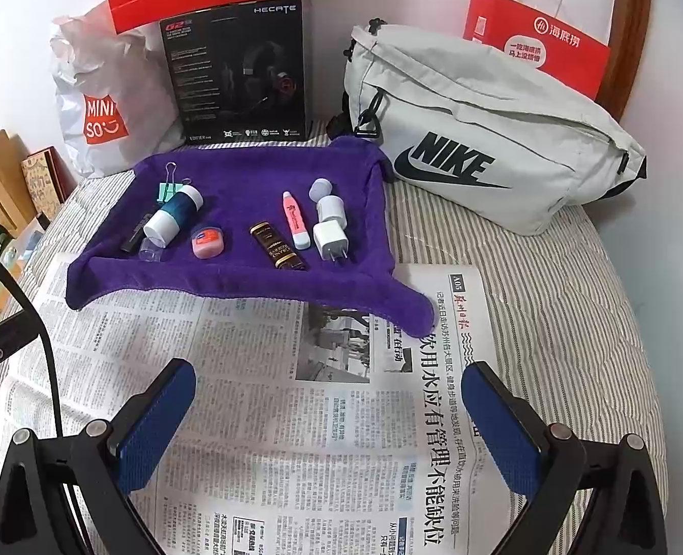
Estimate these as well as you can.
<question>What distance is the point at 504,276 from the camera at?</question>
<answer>~12.3 in</answer>
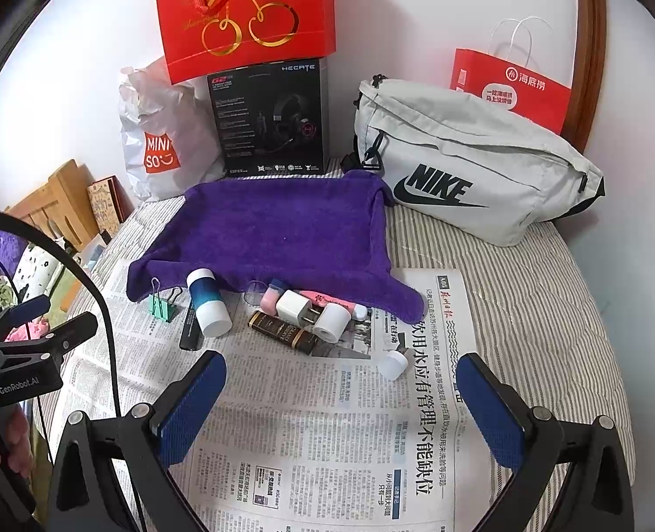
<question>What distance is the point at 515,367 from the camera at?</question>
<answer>~9.0 in</answer>
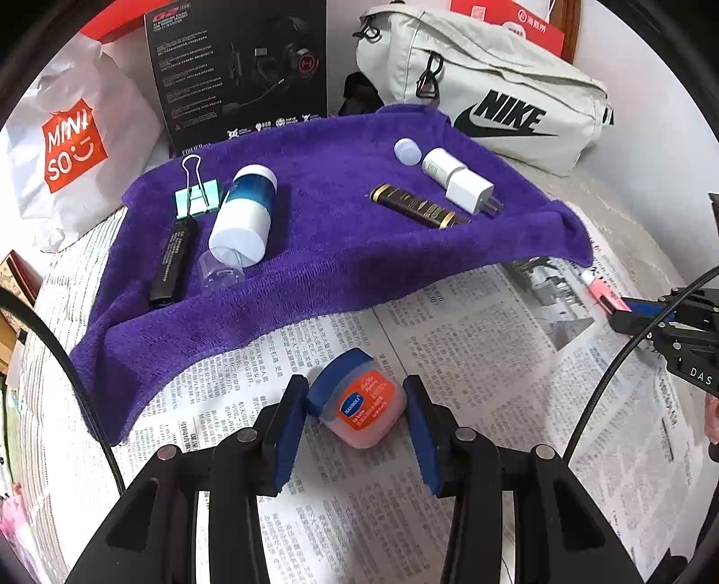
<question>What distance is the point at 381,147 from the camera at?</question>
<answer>~10.1 in</answer>
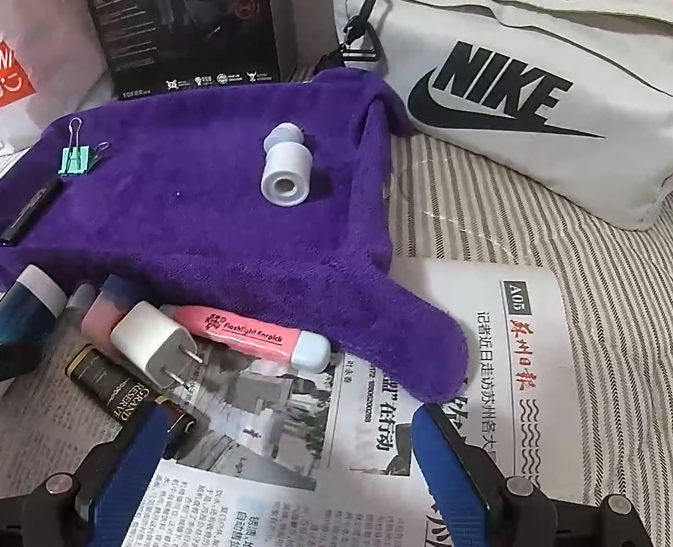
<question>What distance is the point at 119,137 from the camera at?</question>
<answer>~12.4 in</answer>
